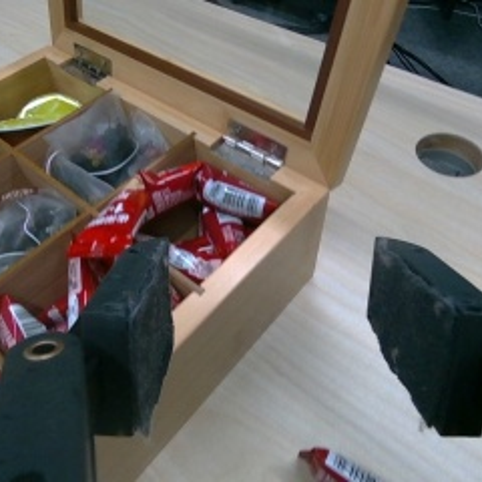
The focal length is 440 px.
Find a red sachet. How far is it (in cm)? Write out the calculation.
Location: (225, 191)
Opposite edges: (226, 212), (242, 181)
Span in pixels = √((242 - 226)² + (212 - 181)²) = 35 px
True span ≈ 1.7 cm
Distance from the camera = focal length · true span / span in pixels = 440 · 1.7 / 35 = 21.4 cm
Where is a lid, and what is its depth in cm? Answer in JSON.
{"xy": [270, 69], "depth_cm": 40.7}
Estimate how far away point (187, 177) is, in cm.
21.9
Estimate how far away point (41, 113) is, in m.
0.29
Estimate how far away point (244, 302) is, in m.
0.19
